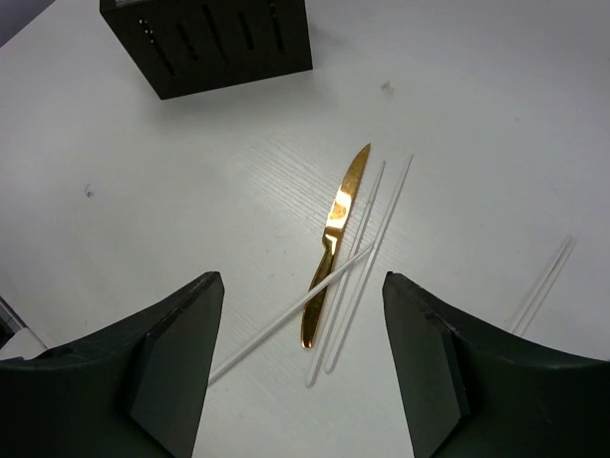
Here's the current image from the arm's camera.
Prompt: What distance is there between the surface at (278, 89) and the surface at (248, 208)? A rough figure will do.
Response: ~0.15 meters.

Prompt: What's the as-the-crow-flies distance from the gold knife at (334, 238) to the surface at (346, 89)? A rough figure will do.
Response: ~0.18 meters.

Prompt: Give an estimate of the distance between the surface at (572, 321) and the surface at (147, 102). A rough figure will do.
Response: ~0.50 meters.

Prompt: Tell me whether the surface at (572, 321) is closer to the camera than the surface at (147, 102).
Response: Yes.

